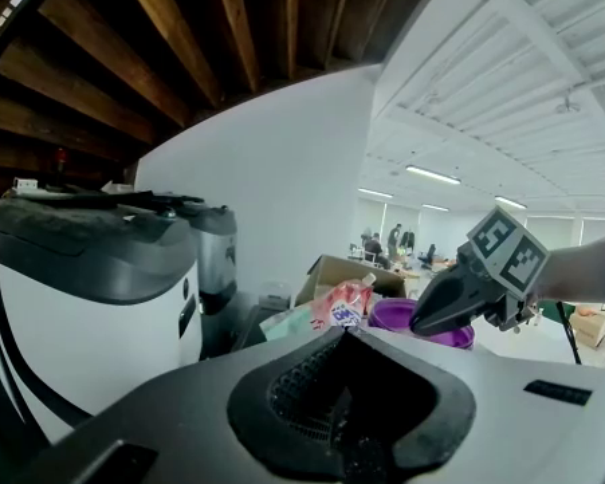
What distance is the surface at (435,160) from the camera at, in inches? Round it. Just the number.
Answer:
112
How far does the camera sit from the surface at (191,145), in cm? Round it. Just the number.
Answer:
133
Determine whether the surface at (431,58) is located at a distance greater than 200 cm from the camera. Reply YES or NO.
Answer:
NO.
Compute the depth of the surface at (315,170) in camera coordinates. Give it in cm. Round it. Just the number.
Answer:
143
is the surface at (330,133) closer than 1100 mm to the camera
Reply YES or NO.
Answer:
NO.
